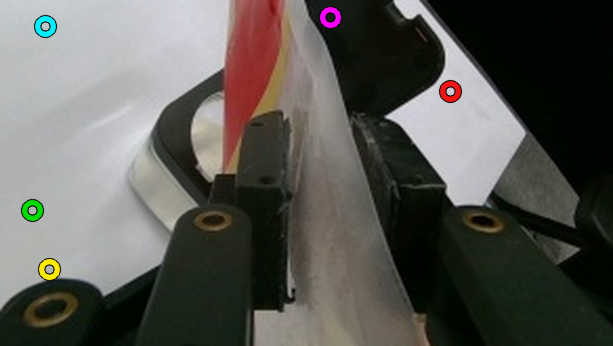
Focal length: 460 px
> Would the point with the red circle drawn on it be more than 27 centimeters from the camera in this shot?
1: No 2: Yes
2: Yes
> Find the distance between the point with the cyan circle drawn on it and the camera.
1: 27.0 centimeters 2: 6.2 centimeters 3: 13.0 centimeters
1: 27.0 centimeters
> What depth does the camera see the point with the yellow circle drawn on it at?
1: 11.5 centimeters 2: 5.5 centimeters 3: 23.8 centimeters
3: 23.8 centimeters
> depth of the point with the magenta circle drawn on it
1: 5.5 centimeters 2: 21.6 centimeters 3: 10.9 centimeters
2: 21.6 centimeters
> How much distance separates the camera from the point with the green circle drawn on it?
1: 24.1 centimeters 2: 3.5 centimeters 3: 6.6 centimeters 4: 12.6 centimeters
1: 24.1 centimeters
